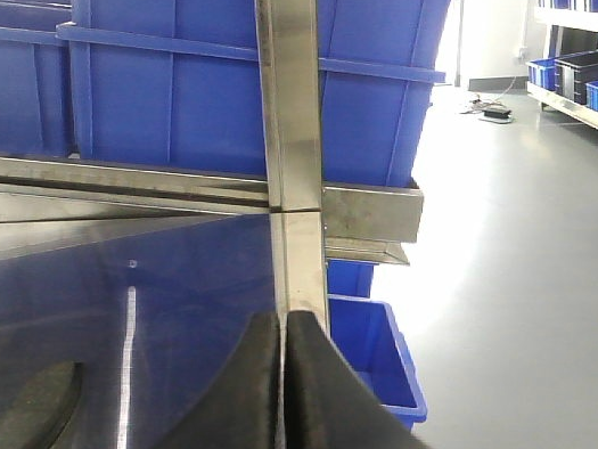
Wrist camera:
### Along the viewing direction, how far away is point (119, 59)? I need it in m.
0.677 meters

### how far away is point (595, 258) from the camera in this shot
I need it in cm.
222.9 centimeters

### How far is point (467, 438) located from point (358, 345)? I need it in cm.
38.0 centimeters

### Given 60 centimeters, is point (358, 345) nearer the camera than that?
no

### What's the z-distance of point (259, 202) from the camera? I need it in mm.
689 millimeters

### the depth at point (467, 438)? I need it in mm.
1430 millimeters

